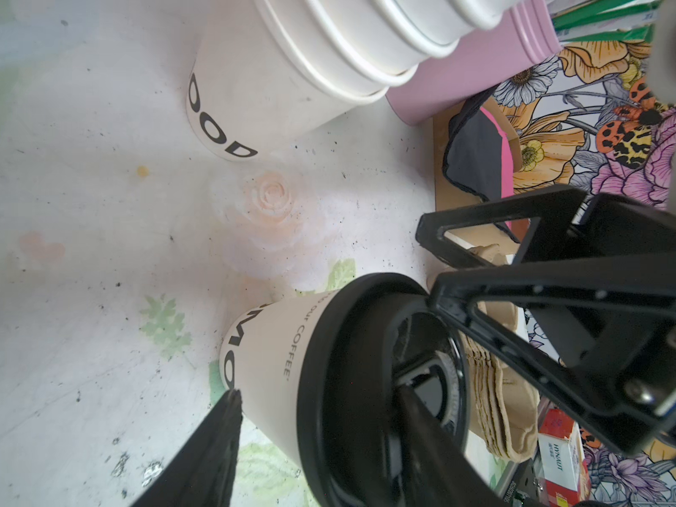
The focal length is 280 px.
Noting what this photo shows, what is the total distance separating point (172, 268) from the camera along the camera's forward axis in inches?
6.46

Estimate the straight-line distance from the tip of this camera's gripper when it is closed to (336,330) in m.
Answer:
0.024

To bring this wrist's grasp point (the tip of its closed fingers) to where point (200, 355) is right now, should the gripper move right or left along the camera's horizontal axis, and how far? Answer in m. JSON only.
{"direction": "left", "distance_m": 0.078}

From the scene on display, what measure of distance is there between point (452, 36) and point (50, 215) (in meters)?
0.191

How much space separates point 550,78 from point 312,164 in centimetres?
65.2

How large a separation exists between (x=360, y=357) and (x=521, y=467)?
0.527 m

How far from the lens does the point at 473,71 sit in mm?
304

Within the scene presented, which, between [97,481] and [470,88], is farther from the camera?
[470,88]

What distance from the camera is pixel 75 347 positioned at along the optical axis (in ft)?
0.428

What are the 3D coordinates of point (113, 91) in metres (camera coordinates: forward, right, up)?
(0.152, -0.129, 0.087)

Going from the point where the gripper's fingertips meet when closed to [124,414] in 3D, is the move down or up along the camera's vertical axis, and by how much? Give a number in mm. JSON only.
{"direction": "down", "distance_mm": 29}

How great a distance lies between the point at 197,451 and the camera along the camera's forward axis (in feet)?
0.221

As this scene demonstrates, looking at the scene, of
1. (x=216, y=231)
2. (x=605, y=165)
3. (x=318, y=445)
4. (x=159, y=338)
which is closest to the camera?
(x=318, y=445)

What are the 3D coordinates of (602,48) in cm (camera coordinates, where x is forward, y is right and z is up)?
(56.1, 49.9, 36.3)

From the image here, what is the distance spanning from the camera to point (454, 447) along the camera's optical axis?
0.072m

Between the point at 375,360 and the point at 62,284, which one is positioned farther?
the point at 62,284

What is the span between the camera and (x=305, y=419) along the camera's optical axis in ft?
0.318

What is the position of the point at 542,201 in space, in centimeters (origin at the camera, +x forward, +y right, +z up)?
(15.7, 10.7, 2.6)

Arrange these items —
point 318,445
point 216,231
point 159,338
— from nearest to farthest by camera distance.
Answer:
point 318,445
point 159,338
point 216,231

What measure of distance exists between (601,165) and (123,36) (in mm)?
766

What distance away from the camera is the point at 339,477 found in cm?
9.7

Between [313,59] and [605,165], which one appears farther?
[605,165]

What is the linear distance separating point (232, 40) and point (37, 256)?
0.130 m

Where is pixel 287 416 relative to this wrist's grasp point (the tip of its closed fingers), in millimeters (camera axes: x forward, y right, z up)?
(10, -13, -9)

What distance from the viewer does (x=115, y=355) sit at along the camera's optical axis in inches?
5.56

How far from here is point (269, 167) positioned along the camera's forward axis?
0.720ft

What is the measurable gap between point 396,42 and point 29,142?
0.566ft
